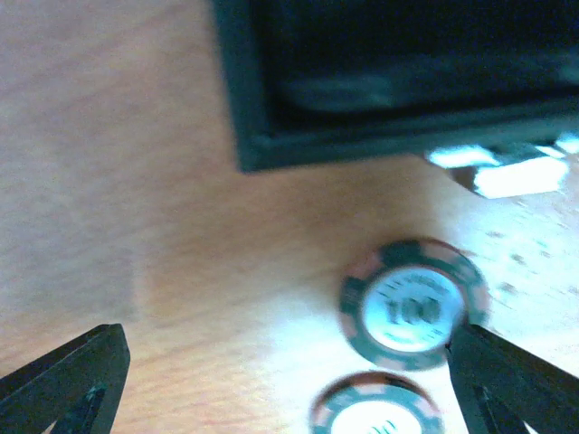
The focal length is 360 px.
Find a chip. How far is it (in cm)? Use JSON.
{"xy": [404, 297], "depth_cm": 9.5}
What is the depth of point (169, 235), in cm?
9.6
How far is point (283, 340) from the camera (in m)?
0.104
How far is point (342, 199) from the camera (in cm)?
9.0
